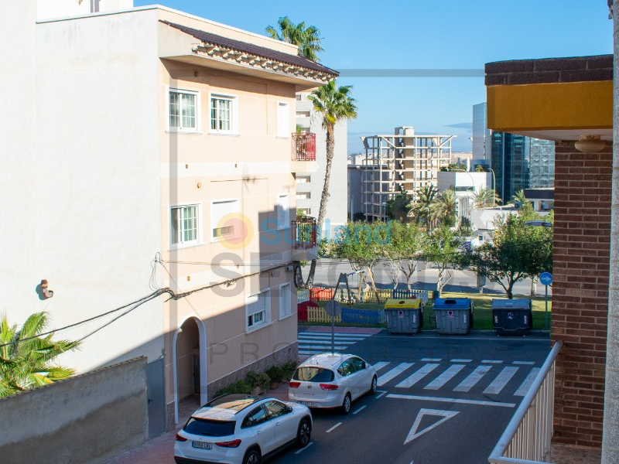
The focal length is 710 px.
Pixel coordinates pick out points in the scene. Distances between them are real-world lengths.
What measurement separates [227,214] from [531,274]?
24.3m

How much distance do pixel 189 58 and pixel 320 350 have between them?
48.9ft

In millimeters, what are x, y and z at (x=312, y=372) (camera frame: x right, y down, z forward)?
(93, 3771, 18969)

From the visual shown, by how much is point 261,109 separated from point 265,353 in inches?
303

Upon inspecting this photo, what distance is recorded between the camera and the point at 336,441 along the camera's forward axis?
16.8 meters

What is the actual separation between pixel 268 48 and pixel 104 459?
13186 millimetres

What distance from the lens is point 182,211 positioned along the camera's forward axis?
18.2 meters

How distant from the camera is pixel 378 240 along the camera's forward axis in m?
50.6

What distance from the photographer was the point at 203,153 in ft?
62.0

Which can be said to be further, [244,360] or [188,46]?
[244,360]

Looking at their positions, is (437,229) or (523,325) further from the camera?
(437,229)

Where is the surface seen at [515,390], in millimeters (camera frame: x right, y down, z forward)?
(6194, 4753, 21219)

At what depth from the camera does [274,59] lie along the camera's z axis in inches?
783

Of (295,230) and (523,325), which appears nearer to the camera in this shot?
(295,230)

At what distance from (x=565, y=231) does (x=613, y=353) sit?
3899 millimetres

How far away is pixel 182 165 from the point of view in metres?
18.0

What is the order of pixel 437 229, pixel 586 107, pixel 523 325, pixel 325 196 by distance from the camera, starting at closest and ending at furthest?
pixel 586 107
pixel 523 325
pixel 325 196
pixel 437 229

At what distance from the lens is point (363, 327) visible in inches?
1361

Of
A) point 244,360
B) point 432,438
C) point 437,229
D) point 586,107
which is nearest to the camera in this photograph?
point 586,107

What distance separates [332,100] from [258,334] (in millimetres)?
21364

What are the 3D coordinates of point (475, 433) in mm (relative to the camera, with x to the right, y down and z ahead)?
(4005, 4864, 17047)

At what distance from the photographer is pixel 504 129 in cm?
538

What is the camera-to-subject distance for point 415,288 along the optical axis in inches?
2392
